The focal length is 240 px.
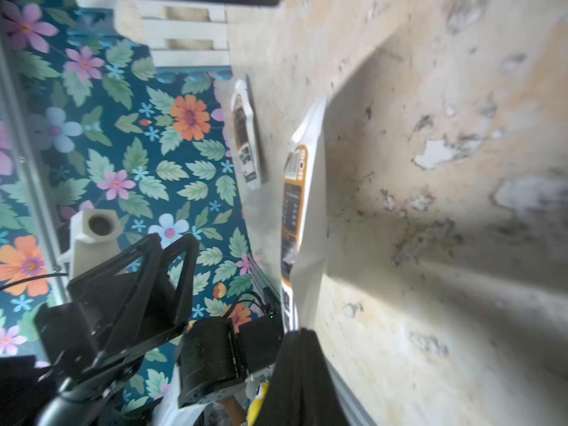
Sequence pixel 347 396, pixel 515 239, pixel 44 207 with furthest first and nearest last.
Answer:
pixel 44 207, pixel 347 396, pixel 515 239

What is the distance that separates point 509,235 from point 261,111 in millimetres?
225

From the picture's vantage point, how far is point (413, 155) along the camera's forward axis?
3.41 inches

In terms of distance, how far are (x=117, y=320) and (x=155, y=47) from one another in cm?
30.9

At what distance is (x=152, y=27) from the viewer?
294mm

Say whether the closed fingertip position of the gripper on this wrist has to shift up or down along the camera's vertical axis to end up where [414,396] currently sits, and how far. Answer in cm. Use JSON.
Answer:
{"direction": "down", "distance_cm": 3.6}

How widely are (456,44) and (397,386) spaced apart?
0.146 meters

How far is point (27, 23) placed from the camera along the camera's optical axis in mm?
506

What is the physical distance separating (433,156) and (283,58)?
13.7 centimetres

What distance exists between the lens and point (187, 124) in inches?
24.36

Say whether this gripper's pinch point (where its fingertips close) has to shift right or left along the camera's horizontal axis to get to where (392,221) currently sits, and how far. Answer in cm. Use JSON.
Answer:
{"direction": "right", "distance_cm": 4.3}

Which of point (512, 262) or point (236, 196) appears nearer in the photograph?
point (512, 262)

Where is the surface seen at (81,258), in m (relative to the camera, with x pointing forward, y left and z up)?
(0.215, 0.174, -0.037)

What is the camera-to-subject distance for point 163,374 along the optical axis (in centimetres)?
62.9

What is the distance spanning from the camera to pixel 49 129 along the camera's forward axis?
0.532 meters

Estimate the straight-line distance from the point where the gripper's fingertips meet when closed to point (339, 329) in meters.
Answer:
0.097

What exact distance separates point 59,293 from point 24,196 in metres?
0.203

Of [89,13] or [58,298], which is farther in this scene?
[58,298]

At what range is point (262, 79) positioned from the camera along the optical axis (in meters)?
0.221

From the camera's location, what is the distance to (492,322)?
0.239 feet

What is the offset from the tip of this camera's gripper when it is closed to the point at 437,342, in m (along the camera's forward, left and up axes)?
(-0.001, -0.057, 0.000)

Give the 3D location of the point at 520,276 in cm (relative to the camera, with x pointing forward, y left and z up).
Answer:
(6.3, -6.5, -1.6)

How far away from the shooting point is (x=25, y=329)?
0.540 m

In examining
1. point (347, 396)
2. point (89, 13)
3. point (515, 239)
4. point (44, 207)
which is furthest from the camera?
point (44, 207)

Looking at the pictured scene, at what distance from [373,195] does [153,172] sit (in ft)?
2.031

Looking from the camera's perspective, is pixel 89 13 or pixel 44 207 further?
pixel 44 207

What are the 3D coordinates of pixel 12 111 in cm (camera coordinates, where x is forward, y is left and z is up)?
(49.3, 53.6, 18.7)
